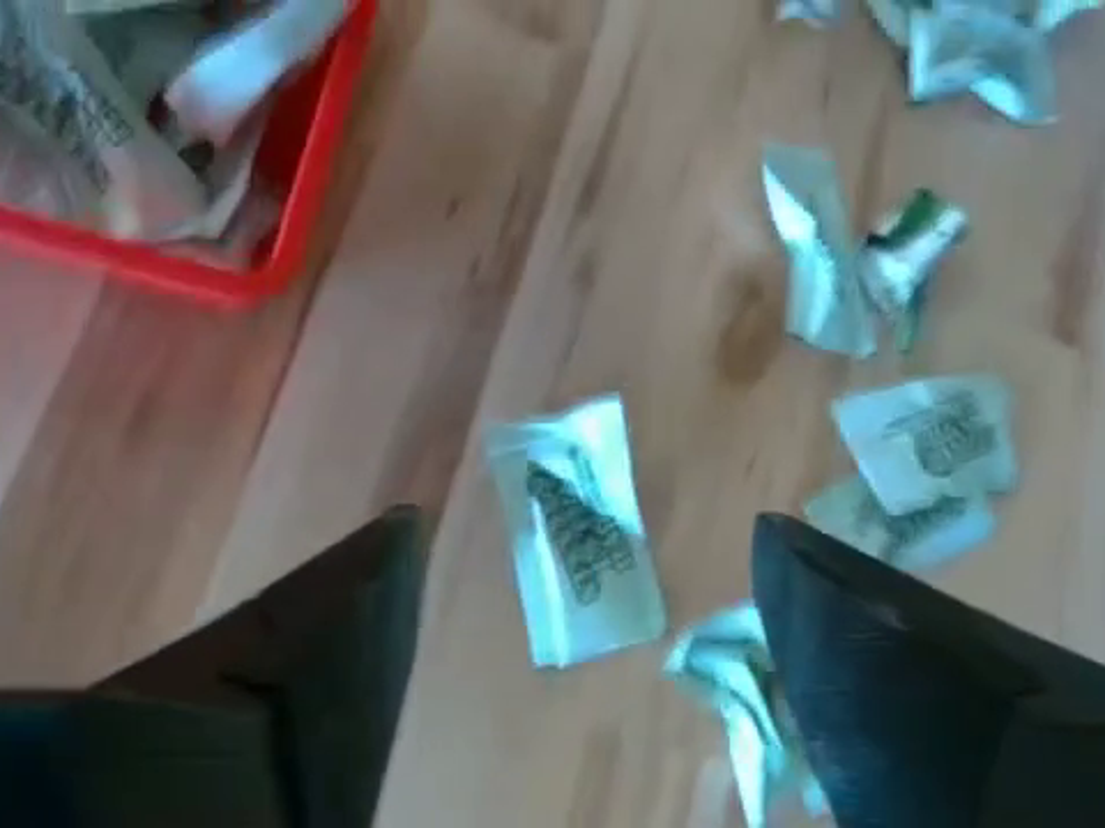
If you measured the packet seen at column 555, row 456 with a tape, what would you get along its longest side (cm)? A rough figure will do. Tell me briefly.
6 centimeters, roughly.
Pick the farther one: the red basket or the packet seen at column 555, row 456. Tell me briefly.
The packet is more distant.
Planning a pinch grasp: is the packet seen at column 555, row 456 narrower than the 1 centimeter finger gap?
No
